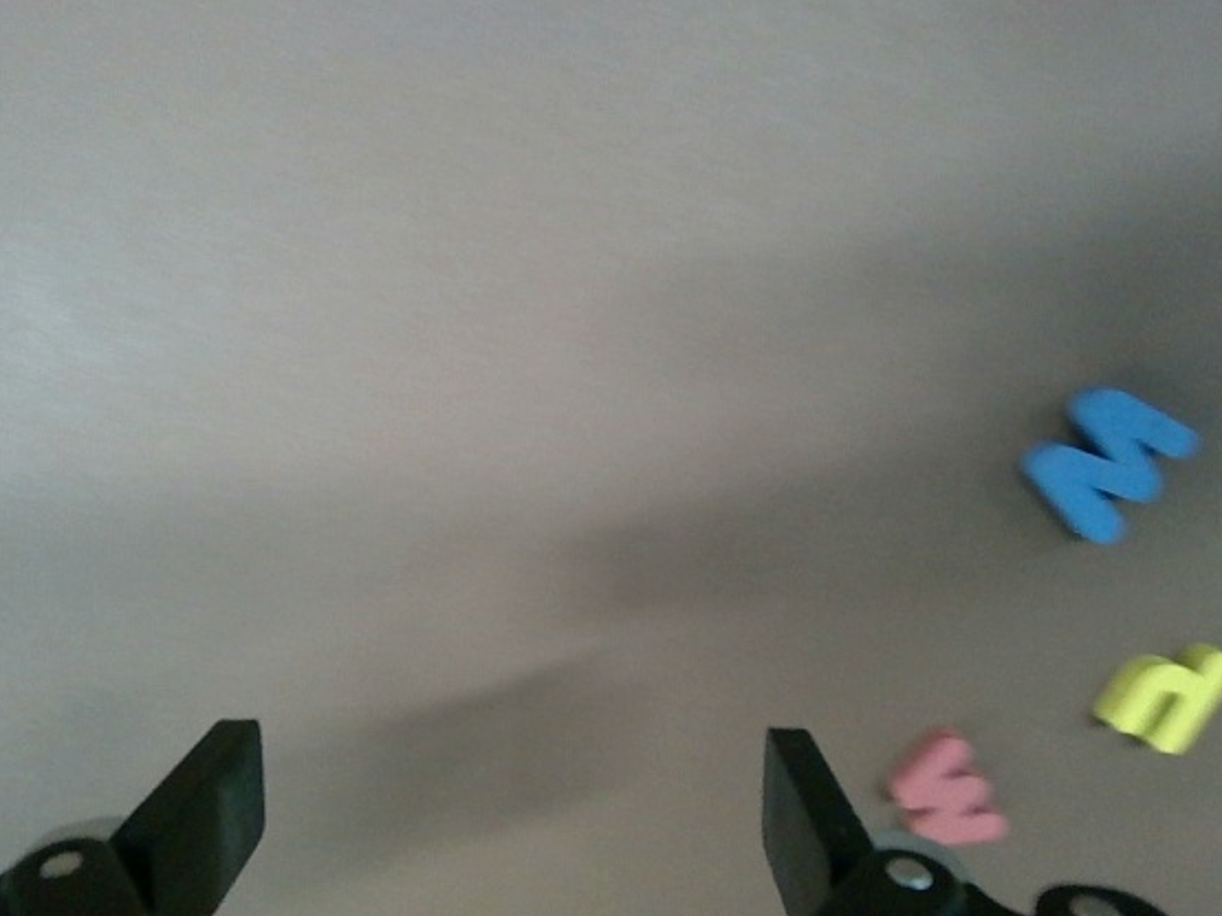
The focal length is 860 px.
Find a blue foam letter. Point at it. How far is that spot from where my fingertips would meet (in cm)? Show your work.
Where the fingertips would meet: pixel (514, 768), depth ~ 16.4 cm
Blue foam letter: pixel (1117, 423), depth ~ 22.9 cm
Ahead = object depth - fingertip depth = 22.9 - 16.4 = 6.5 cm
Right of the fingertips ~ 15.9 cm
Down from the fingertips ~ -6.8 cm
Total distance = sqrt(ahead**2 + right**2 + down**2) = sqrt(6.5**2 + 15.9**2 + (-6.8)**2) = 18.5 cm
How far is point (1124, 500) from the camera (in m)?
0.24
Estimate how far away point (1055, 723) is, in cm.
25.2
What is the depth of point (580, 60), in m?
0.21
